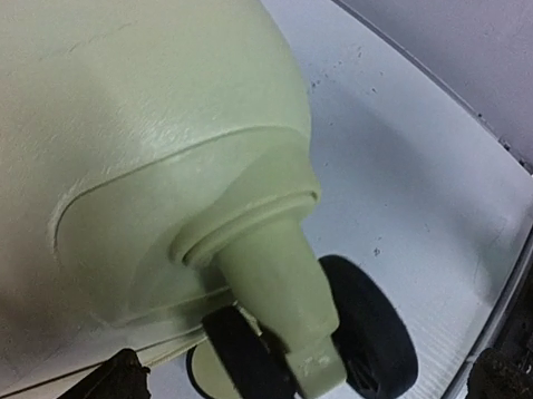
(1) distance left right from fingers to the black double wheel at (366, 332)? (in mm)
Solution: 16 mm right.
(2) if the hand moves 20 mm straight ahead, does it still fall short of the black double wheel at (366, 332)
Solution: No.
(3) Tell me whether the black double wheel at (366, 332) is above or below the gripper axis in the wrist view, and how far. (in mm)
Solution: 8 mm up.
